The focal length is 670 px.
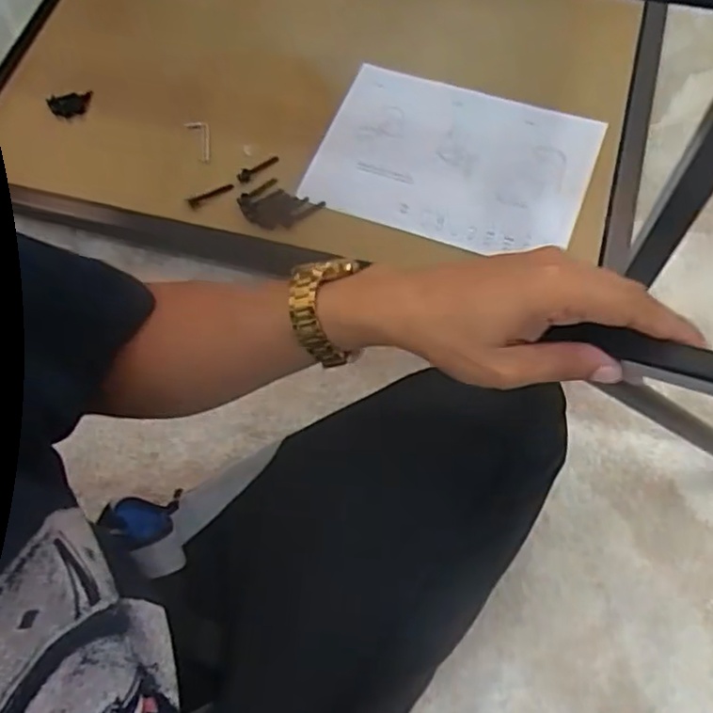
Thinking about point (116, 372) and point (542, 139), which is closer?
point (116, 372)

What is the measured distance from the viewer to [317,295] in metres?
0.386

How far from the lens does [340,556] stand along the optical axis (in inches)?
19.74

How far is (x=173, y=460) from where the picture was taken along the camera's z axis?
0.696 meters

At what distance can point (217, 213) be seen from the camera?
2.410 feet

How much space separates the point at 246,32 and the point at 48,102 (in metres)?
0.251

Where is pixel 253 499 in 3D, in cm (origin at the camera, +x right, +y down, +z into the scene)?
(-8.1, 11.2, 52.9)

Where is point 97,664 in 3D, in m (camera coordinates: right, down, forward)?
(-0.136, 0.161, 0.352)

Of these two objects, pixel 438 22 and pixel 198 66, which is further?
pixel 198 66

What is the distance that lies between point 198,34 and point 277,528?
2.015 feet

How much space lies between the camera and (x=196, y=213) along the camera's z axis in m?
0.739

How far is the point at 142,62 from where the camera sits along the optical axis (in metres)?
0.834

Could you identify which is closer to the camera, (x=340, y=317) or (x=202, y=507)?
(x=340, y=317)

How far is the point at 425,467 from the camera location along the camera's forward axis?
0.497m

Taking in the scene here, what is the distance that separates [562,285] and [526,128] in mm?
478

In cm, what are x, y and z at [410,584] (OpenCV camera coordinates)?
(4.0, 16.8, 49.5)

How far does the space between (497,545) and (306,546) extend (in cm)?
14.8

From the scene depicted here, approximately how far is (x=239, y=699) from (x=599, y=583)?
341 millimetres

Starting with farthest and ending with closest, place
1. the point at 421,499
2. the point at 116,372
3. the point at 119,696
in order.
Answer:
the point at 421,499 > the point at 116,372 > the point at 119,696

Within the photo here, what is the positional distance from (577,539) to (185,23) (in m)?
0.727

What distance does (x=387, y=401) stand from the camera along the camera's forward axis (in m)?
0.576

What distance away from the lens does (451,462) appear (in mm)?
490

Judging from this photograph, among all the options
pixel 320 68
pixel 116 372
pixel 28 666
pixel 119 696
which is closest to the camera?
pixel 28 666
